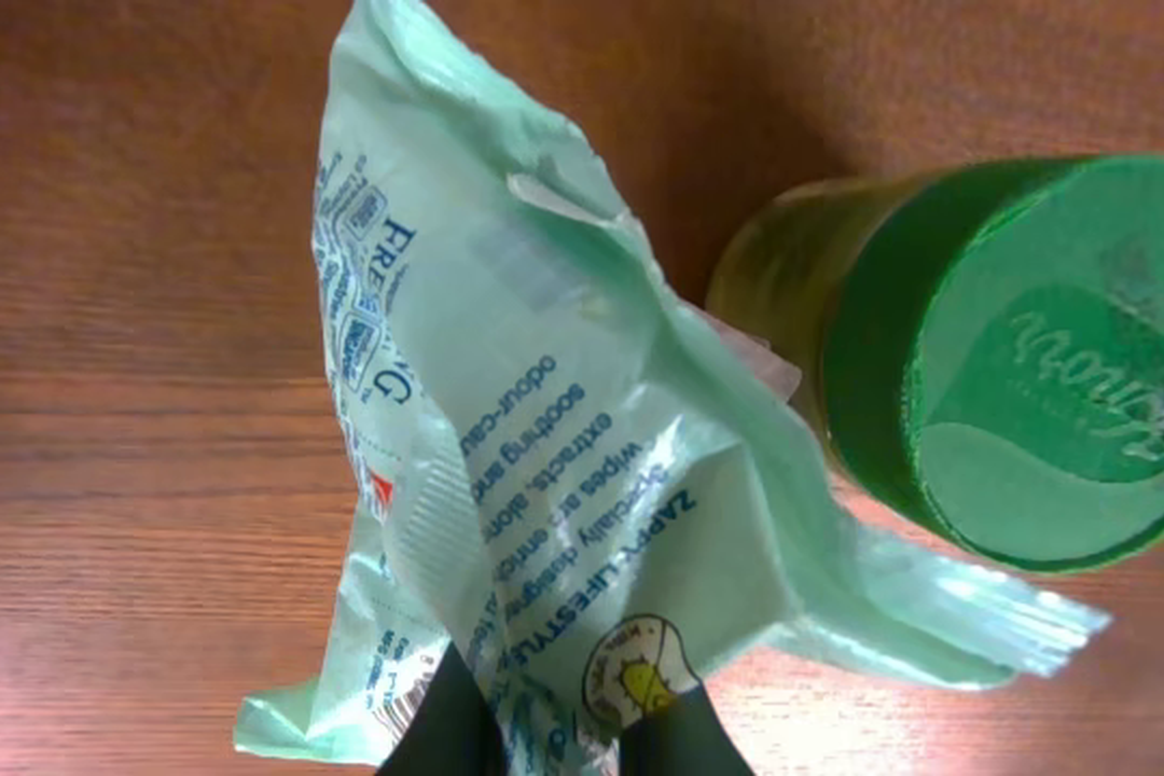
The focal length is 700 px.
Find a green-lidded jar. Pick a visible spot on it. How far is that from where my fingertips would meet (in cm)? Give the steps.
Where the fingertips would meet: at (542, 637), depth ~ 9.5 cm
Green-lidded jar: at (994, 300), depth ~ 10.9 cm
Ahead = object depth - fingertip depth = 10.9 - 9.5 = 1.4 cm
Right of the fingertips ~ 7.1 cm
Down from the fingertips ~ -4.8 cm
Total distance = sqrt(ahead**2 + right**2 + down**2) = sqrt(1.4**2 + 7.1**2 + (-4.8)**2) = 8.7 cm
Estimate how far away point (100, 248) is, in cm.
15.9
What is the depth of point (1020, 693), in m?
0.229
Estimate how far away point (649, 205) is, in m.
0.176
